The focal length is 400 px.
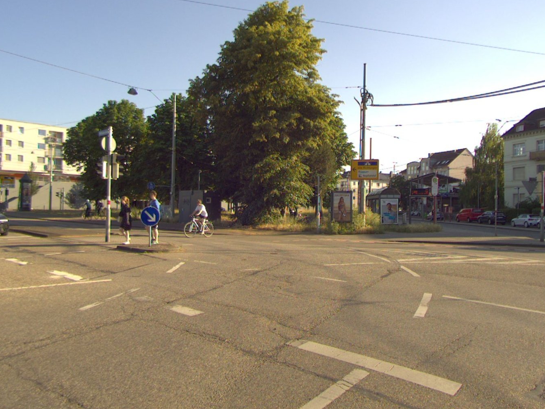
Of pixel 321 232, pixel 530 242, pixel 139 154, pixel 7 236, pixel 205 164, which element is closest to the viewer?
pixel 7 236

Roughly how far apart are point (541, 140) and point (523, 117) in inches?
249

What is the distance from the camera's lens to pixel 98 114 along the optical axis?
4663cm

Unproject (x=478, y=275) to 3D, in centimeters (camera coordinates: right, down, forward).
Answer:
(417, 137, 822)

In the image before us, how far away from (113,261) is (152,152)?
117 ft

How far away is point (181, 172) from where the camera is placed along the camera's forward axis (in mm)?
45534

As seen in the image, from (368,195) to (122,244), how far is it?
25.9m

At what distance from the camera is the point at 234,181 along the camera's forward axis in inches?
1300

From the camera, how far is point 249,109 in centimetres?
2886

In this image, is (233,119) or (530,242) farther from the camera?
(233,119)

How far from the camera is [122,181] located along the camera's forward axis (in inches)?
1913

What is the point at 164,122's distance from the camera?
41521 mm

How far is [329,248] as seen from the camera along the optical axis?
41.4 feet

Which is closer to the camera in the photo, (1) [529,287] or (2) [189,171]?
(1) [529,287]

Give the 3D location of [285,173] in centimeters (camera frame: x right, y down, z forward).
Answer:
(87, -211, 2860)

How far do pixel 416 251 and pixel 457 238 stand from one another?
30.4ft

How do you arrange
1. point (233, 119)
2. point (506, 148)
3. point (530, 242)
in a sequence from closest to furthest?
point (530, 242), point (233, 119), point (506, 148)

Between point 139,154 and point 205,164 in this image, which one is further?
point 205,164

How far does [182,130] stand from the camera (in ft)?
150

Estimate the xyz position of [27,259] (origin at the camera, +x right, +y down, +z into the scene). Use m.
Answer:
(-5.93, 1.28, 9.60)

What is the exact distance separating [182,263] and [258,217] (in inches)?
749

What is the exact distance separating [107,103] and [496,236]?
4266 centimetres

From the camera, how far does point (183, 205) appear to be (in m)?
32.3
